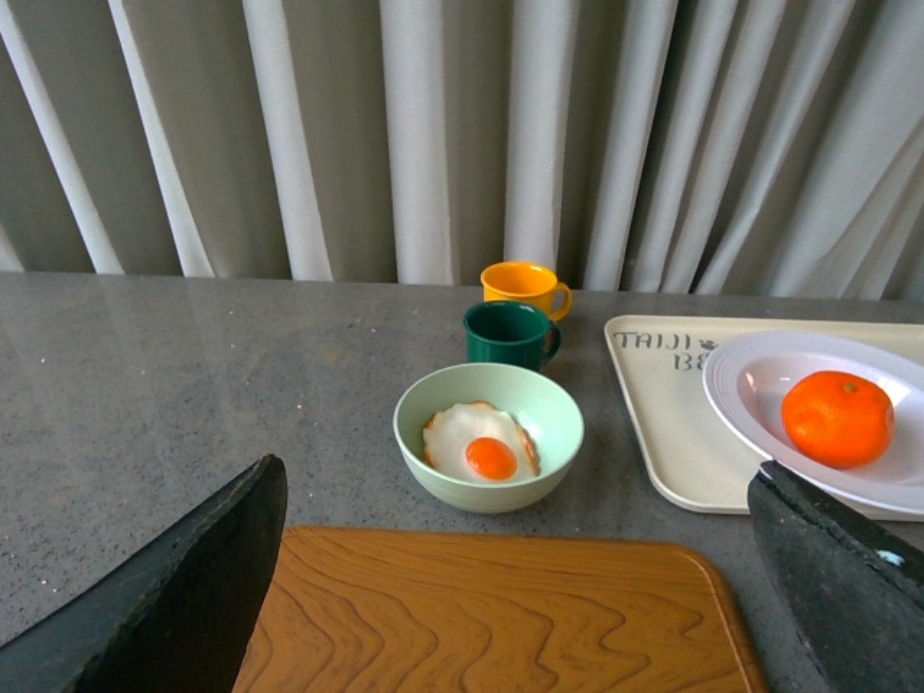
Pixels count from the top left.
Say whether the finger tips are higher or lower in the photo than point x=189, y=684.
higher

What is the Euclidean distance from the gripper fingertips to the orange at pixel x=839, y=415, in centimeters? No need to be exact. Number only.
40

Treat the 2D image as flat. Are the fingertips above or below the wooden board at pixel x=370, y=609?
above

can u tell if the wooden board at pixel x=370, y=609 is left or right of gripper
left

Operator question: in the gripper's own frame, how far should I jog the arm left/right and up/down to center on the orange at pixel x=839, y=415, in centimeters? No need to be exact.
26 right / 17 down

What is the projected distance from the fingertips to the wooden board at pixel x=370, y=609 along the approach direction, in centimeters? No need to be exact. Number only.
13

